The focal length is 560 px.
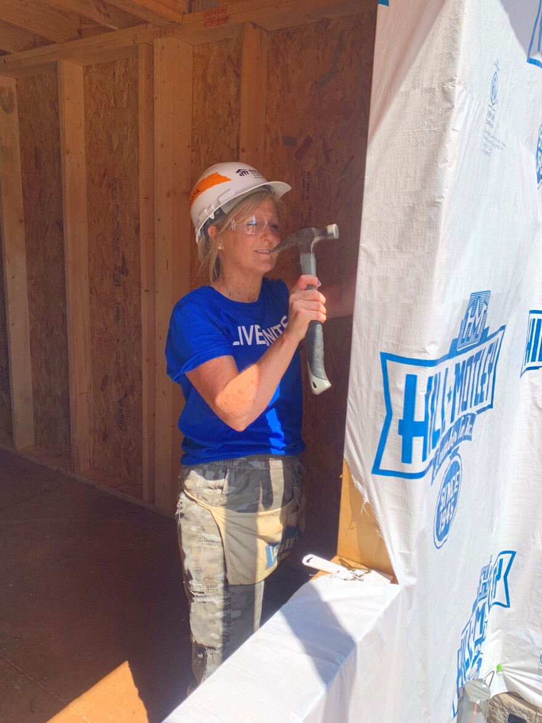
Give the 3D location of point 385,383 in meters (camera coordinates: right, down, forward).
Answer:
(0.23, 0.04, 1.12)

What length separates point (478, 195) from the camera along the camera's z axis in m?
1.13

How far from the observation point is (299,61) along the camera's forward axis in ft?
8.65

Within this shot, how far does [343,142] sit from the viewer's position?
2.55m

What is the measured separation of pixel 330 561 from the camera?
1.28 meters

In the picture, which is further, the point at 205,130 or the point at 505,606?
the point at 205,130

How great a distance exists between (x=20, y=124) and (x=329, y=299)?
10.3 feet

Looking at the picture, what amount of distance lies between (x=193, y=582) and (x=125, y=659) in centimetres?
96

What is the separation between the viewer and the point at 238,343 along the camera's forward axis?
69.9 inches

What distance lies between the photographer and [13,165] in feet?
13.3

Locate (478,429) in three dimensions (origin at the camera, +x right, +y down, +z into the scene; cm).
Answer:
(56, 18, 149)

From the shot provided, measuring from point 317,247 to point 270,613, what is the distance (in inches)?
67.4

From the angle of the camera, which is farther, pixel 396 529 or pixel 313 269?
pixel 313 269

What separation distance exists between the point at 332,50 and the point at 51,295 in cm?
264

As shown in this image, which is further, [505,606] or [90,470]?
[90,470]

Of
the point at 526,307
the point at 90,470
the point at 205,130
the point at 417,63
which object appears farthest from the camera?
the point at 90,470

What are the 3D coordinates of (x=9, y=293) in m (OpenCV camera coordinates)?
(-1.95, -0.51, 4.18)

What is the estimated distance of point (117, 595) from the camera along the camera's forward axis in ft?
9.45

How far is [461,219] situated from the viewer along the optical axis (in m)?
1.07

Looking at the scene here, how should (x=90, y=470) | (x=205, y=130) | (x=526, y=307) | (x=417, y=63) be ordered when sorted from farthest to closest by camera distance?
1. (x=90, y=470)
2. (x=205, y=130)
3. (x=526, y=307)
4. (x=417, y=63)

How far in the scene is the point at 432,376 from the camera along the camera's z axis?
1.10 meters

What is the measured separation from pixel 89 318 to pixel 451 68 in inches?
130

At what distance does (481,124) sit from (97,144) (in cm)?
305
